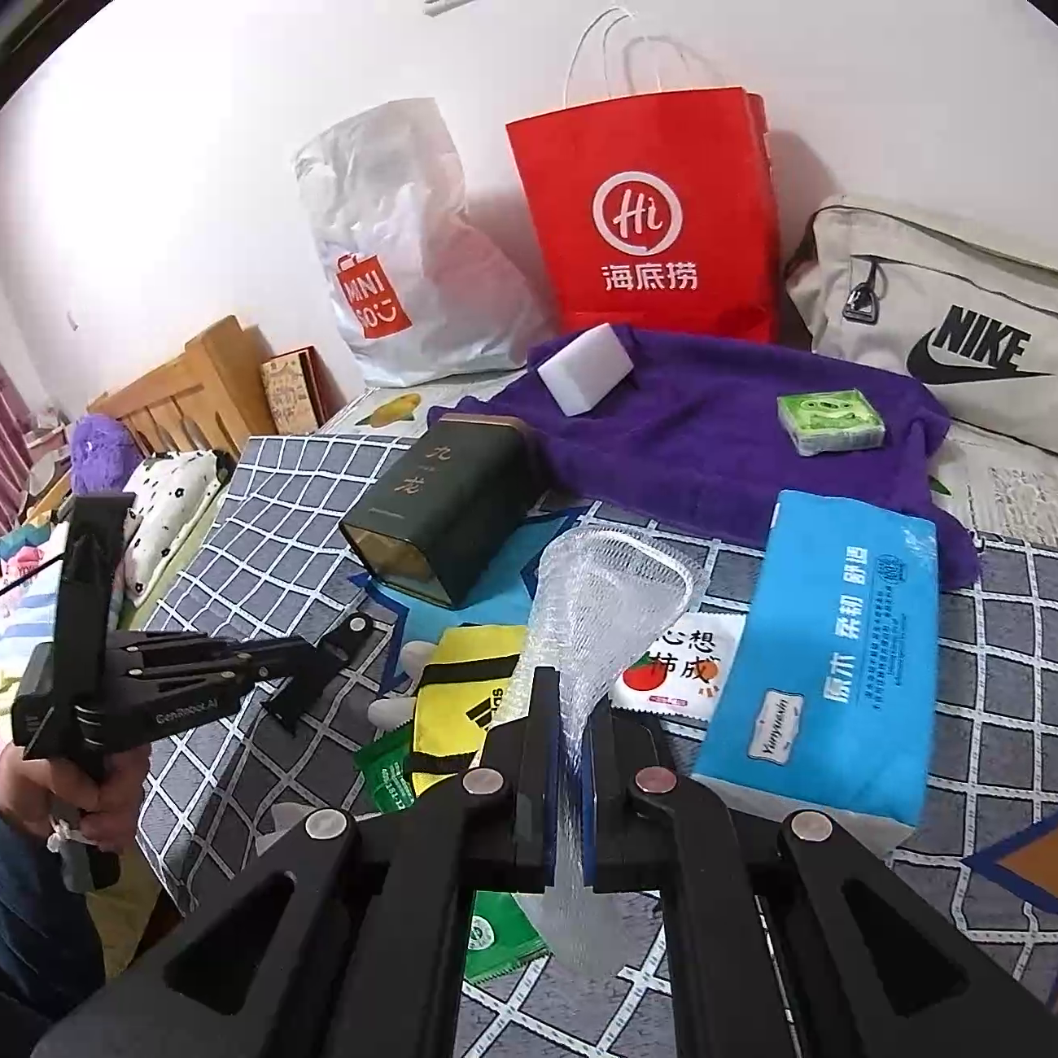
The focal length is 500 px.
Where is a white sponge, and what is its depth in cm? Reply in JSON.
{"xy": [587, 371], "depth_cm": 40.1}
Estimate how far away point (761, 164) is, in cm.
31.3
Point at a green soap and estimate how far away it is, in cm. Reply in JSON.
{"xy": [831, 424], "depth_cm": 31.8}
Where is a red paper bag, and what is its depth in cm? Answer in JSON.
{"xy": [648, 220], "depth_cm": 37.8}
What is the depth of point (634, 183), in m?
0.35
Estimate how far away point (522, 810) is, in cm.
7.3
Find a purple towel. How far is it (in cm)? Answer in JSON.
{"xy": [721, 440], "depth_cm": 35.9}
